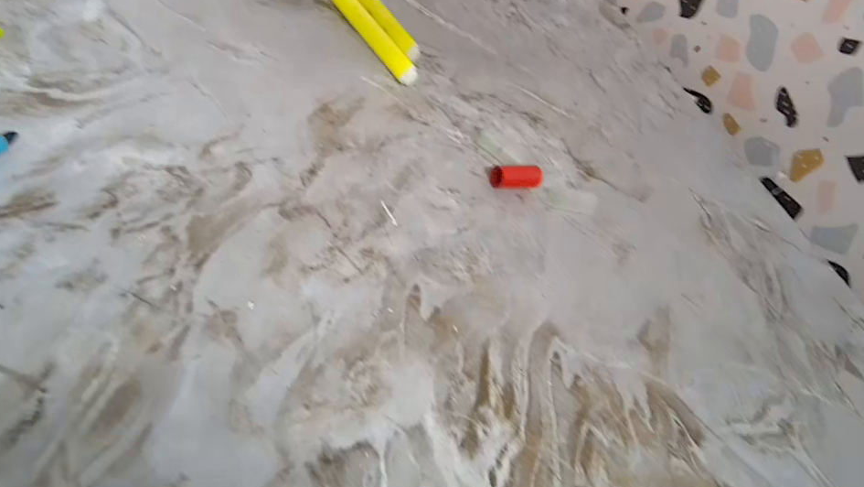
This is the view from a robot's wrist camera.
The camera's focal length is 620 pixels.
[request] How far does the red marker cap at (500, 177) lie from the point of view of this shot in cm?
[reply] 43.7
